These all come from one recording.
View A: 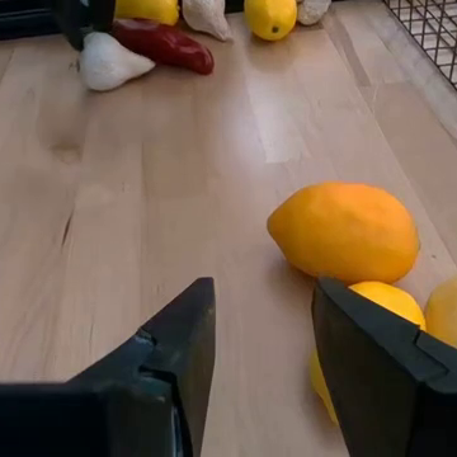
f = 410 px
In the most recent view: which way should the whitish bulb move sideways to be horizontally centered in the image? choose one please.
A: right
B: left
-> A
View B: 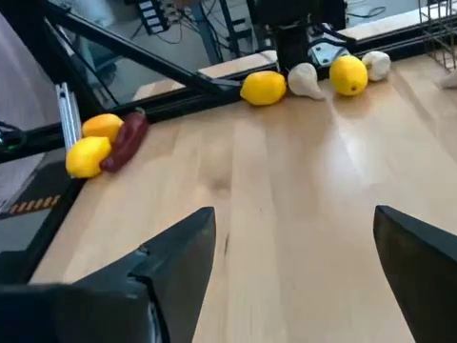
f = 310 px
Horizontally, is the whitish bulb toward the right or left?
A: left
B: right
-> B
